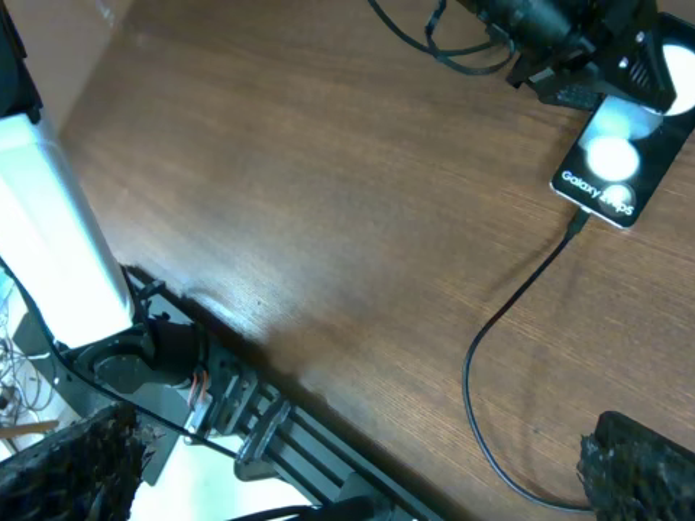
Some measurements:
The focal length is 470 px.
From the camera's point of view, how much farther is the point at [157, 141] than the point at [572, 392]? Answer in mm. A rough figure will do.

approximately 348 millimetres

What's the z-distance of the point at [102, 288] from the camera? Answer in mm. A rough figure will do.

approximately 333 millimetres

Is it the point at [201, 190] or the point at [390, 129] that's closer to the camera?

the point at [390, 129]

Work out whether the point at [397, 265] or the point at [255, 178] is the more distant one.

the point at [255, 178]

Let me check the distance from the point at [255, 178] to the point at [390, 129]. Answer in mm. A rough figure will do.

approximately 177 millimetres

